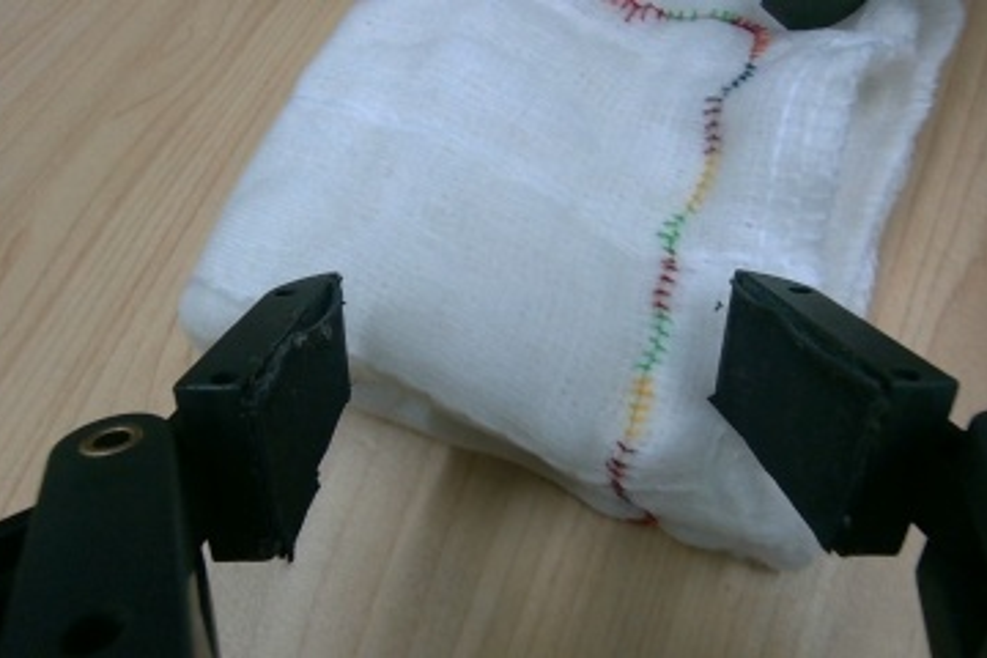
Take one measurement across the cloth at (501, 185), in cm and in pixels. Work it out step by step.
Physical size ≈ 12.9 cm
Endpoints: (275, 124), (870, 285)
Size in pixels = √((870 − 275)² + (285 − 124)²) = 616 px
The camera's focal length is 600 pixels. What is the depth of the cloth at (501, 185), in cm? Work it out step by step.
Depth = focal length × physical size ÷ size in pixels = 600 × 12.9 ÷ 616 = 12.6 cm
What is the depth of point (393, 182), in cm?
11.7
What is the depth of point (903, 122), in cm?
13.2
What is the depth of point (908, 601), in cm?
10.8
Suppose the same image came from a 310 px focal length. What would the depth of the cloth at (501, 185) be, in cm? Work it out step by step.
Depth = focal length × physical size ÷ size in pixels = 310 × 12.9 ÷ 616 = 6.5 cm
